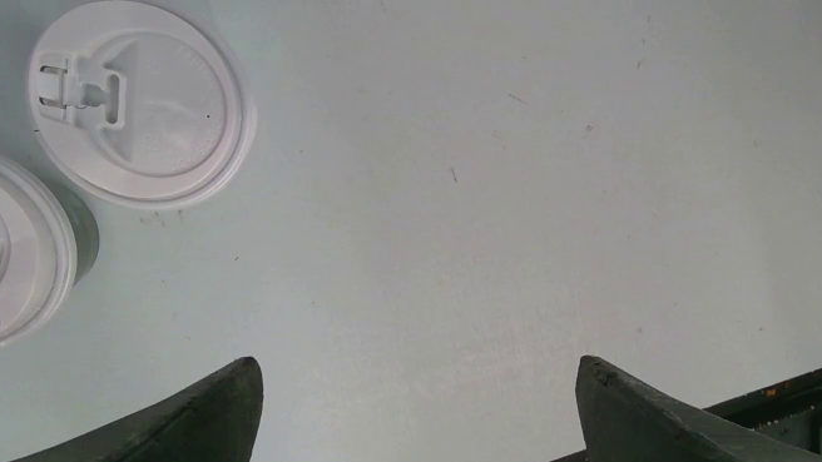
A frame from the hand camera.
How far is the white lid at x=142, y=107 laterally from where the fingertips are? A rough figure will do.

left: 12 centimeters

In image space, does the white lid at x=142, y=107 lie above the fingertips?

yes

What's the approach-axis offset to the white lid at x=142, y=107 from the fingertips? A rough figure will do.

13 centimeters

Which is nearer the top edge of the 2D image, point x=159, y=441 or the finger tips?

the finger tips

